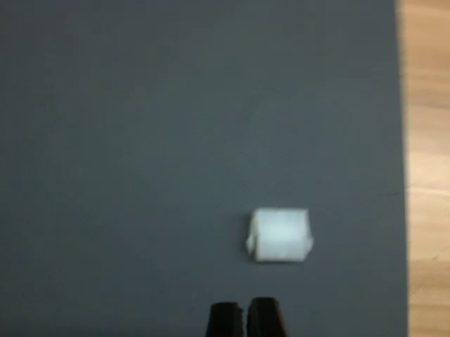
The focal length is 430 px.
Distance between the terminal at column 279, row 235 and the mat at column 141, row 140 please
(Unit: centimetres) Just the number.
8.3

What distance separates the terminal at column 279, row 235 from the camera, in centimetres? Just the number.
20.4

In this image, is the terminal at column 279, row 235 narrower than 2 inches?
yes

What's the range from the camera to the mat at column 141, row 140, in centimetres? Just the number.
21.5

